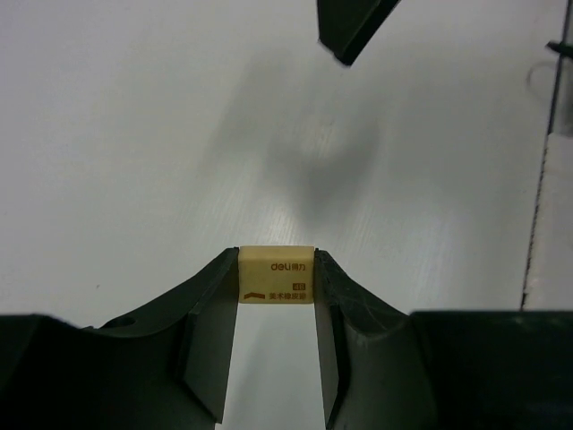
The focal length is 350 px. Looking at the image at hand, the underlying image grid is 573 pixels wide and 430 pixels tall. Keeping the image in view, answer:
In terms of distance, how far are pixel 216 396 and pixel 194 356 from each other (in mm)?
31

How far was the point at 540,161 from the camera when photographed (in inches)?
14.77

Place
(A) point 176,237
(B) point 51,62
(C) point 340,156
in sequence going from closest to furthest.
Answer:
(A) point 176,237 → (C) point 340,156 → (B) point 51,62

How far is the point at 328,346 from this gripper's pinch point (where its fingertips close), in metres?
0.062

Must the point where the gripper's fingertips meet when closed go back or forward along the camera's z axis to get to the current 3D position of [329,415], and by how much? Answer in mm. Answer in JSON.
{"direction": "back", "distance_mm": 58}

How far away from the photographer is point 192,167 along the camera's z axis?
370mm

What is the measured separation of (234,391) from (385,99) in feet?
1.108

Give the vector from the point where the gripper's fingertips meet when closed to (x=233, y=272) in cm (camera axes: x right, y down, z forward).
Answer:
(-1.4, 0.2, -2.1)

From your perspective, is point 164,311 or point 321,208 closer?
point 164,311

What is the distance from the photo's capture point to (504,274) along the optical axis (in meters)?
0.343

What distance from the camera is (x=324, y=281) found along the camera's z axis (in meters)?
0.106

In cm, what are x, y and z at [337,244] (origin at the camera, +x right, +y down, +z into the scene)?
(4.7, 2.9, 35.0)

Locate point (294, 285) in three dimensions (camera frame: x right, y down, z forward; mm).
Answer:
(2, 28, 141)

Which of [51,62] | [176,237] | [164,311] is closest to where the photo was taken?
[164,311]

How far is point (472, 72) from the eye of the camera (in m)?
0.404

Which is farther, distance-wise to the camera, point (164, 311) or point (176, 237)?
point (176, 237)

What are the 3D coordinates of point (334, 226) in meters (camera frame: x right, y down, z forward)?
(0.045, 0.011, 0.355)

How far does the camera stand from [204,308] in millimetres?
88

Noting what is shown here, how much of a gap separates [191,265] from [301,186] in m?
0.136

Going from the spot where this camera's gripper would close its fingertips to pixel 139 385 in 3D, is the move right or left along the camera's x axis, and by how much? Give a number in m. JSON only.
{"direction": "left", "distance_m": 0.018}

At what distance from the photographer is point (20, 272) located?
340 millimetres

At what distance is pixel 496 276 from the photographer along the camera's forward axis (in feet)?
1.125

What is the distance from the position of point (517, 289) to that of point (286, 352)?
23.2 centimetres

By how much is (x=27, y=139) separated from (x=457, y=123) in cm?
47.1

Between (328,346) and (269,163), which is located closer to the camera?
(328,346)

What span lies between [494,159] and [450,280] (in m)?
0.143

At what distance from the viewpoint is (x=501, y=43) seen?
16.36 inches
